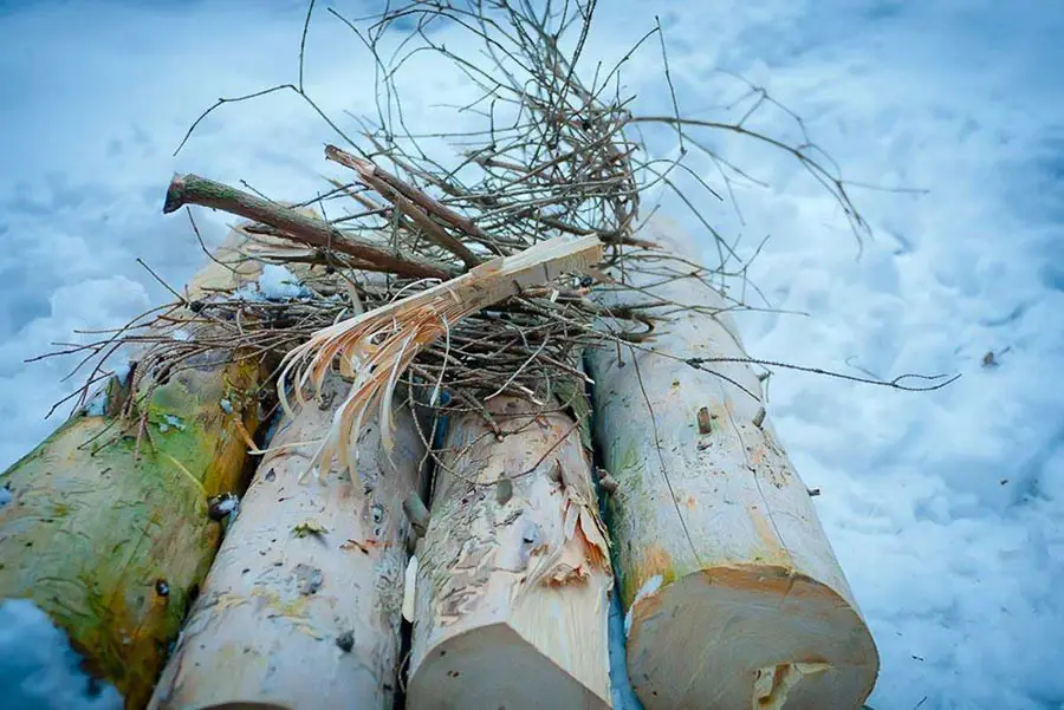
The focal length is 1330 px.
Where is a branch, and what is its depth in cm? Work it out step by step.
Location: (296, 227)
Edge pixels: (170, 182), (452, 277)
Apparent size = √((452 - 170)² + (277 - 182)²) = 298 px
Real size ≈ 21.2 cm
Distance = focal length × real size / apparent size = 1330 × 21.2 / 298 = 94.6 cm
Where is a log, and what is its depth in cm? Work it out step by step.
Location: (304, 581)
Edge pixels: (242, 707), (396, 409)
Apparent size = √((396 - 242)² + (707 - 409)²) = 335 px
Real size ≈ 20.6 cm
Distance = focal length × real size / apparent size = 1330 × 20.6 / 335 = 81.8 cm
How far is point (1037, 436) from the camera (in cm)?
119.2
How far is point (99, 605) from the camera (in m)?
0.791
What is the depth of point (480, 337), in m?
1.004
